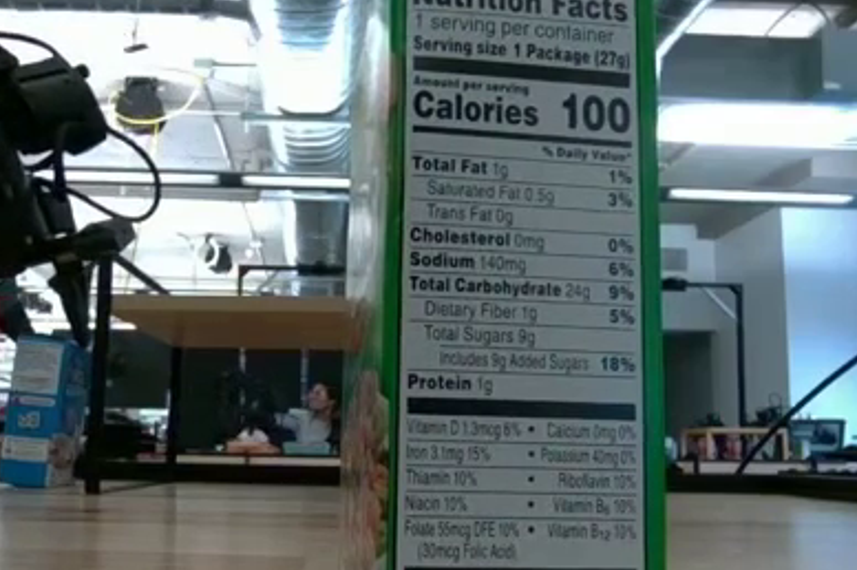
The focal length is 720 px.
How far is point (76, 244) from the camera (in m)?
0.55
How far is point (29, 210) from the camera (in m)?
0.56
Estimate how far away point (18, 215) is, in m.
0.56
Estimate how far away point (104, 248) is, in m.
0.55
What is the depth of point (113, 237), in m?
0.55
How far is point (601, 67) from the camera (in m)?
0.41
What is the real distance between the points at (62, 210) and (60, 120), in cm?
8.2
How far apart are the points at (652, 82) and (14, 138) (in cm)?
47.0
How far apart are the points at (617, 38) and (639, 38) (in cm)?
1.7
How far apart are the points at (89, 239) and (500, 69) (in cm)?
31.9
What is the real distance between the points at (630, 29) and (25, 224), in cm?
44.4
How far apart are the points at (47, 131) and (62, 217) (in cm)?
8.0
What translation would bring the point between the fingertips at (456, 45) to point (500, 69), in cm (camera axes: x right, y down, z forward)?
2.8, 0.8, 1.4
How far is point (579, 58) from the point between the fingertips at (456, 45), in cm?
7.1
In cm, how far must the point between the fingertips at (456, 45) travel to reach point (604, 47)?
8.2
